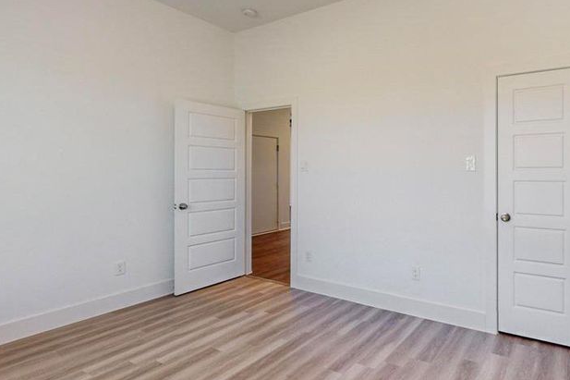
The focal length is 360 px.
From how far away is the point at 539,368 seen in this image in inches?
92.3

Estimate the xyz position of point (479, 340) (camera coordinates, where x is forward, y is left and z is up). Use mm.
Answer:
(2780, -1533, -1176)

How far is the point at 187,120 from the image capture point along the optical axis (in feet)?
13.3

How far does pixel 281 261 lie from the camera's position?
5.44 metres

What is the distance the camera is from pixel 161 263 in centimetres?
410

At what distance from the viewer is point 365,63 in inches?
140

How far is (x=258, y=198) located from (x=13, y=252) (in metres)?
4.67

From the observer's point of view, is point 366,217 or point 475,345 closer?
point 475,345

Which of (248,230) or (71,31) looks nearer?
(71,31)

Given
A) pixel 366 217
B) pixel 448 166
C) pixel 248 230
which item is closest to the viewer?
pixel 448 166

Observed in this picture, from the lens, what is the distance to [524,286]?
273 centimetres

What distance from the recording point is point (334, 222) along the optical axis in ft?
12.7

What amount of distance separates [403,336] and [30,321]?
302 cm

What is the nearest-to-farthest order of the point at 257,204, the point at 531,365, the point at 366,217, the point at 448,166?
the point at 531,365 < the point at 448,166 < the point at 366,217 < the point at 257,204

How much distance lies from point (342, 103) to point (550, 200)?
2069mm

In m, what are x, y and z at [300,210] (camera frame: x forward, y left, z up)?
(4.15, -0.20, -0.22)

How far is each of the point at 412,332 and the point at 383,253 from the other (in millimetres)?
767

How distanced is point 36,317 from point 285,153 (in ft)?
18.3

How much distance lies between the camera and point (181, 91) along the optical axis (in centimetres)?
420

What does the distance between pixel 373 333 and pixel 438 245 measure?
0.94m

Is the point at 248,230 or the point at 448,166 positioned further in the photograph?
the point at 248,230

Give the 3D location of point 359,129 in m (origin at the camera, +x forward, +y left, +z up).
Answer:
(3.62, -0.77, 0.62)

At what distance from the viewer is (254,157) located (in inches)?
293
